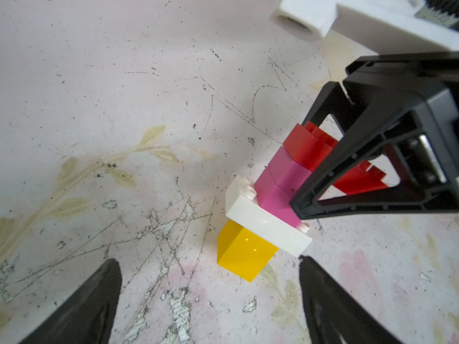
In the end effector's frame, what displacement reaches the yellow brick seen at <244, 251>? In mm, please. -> Right 26 mm, down 52 mm, forward 52 mm.
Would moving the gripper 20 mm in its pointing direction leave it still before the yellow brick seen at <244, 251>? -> Yes.
